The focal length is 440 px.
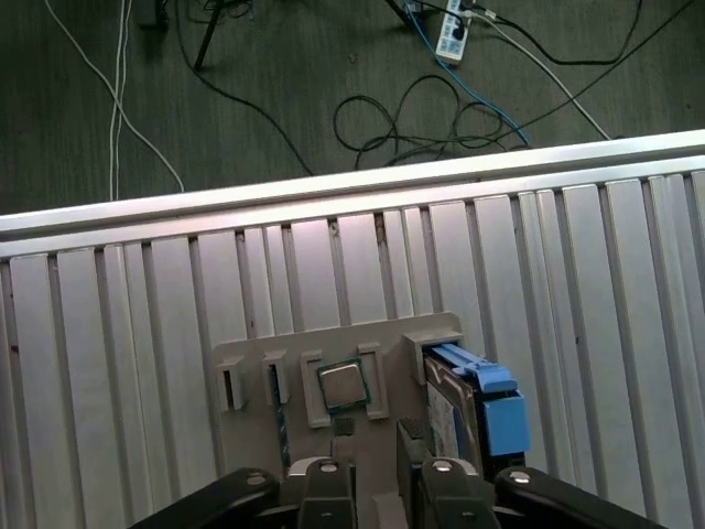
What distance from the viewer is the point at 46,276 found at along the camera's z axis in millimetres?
367

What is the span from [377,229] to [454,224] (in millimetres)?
67

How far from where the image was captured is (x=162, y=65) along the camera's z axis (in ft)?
4.05

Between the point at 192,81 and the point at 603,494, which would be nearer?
the point at 603,494

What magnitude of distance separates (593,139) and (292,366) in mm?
1271

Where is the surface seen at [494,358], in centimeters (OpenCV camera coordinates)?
(12.4, 7.7, 37.5)

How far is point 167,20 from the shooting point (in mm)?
1238

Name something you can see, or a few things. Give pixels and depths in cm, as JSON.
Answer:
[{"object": "grey holder", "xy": [250, 356], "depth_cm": 36.1}]

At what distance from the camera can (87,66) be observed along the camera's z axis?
123.0cm

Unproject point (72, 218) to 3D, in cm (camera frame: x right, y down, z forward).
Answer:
(-23.6, -4.3, 36.9)

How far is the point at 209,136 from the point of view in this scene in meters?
1.23

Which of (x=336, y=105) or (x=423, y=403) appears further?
(x=336, y=105)

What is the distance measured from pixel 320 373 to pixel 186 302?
128 millimetres

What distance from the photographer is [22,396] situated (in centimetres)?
36.2

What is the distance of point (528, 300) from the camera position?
0.38 m

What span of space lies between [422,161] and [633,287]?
922 millimetres

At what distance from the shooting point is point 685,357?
0.38m
